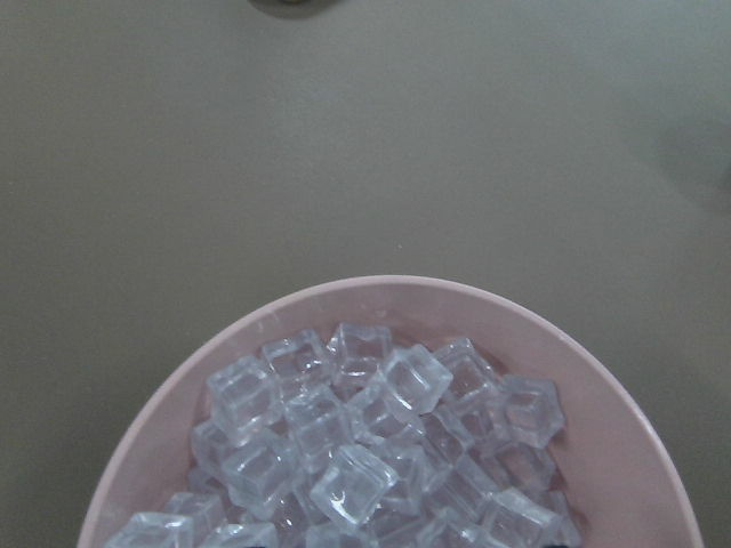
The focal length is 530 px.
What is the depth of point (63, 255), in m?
0.292
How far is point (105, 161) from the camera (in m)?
0.315
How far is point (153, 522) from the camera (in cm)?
18.5
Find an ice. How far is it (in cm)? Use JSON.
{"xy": [354, 484], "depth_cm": 20.7}
